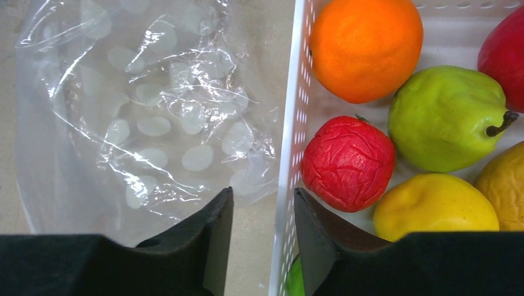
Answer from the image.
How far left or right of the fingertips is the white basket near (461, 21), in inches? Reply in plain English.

The horizontal offset in the image from the tool tip to the white basket near (461, 21) is 6.1 inches to the right.

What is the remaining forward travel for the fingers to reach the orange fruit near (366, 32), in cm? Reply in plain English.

The forward offset of the orange fruit near (366, 32) from the gripper's fingertips along the tool axis is 7.6 centimeters.

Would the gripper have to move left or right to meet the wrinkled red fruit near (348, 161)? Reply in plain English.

For alignment with the wrinkled red fruit near (348, 161), the direction of travel is right.

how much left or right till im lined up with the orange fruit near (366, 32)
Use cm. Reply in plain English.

With respect to the gripper tips, the lateral displacement of the orange fruit near (366, 32) is 6.1 centimeters to the right.

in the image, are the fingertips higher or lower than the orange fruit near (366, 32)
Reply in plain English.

The fingertips are lower in the image.

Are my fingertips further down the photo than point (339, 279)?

No.

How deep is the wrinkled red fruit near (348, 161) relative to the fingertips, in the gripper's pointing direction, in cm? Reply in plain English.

The forward offset of the wrinkled red fruit near (348, 161) from the gripper's fingertips along the tool axis is 3.1 centimeters.

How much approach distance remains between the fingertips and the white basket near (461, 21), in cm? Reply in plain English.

Looking down the gripper's axis, the fingertips are behind the white basket near (461, 21) by 13.3 centimeters.

